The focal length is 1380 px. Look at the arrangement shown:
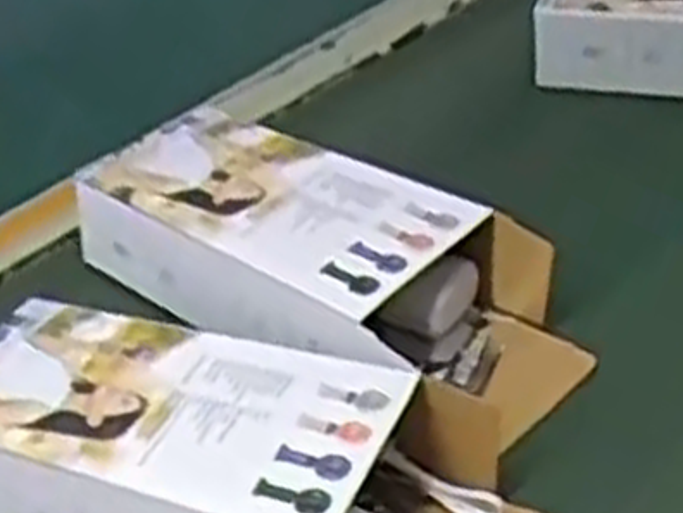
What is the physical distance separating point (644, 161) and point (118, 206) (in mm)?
328

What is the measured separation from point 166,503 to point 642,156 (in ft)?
1.408

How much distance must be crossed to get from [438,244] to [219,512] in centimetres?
17.9

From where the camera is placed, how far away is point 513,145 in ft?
2.782

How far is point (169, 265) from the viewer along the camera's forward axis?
66.8cm

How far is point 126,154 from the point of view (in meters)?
0.713

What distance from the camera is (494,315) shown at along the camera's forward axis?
655mm

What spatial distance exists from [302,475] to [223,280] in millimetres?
156

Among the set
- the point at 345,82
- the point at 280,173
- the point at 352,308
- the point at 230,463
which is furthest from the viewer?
the point at 345,82

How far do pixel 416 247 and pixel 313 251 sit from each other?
47mm

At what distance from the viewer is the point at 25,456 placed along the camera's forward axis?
1.732 ft

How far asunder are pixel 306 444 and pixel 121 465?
0.071 meters

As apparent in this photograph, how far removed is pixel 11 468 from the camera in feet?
1.746

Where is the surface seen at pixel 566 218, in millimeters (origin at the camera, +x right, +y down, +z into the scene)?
(139, -23, 870)

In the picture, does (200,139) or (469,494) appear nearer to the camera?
(469,494)

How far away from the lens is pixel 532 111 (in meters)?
0.833

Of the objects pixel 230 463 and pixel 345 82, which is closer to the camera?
pixel 230 463

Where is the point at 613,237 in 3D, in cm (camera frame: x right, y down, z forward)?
(16.7, -1.1, 86.7)

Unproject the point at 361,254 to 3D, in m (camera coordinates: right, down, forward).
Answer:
(0.009, -0.001, 0.621)

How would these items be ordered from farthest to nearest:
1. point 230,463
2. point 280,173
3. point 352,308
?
point 280,173 > point 352,308 > point 230,463

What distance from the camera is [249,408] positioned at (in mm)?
543

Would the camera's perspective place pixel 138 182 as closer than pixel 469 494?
No

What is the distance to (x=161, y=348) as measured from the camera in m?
0.574
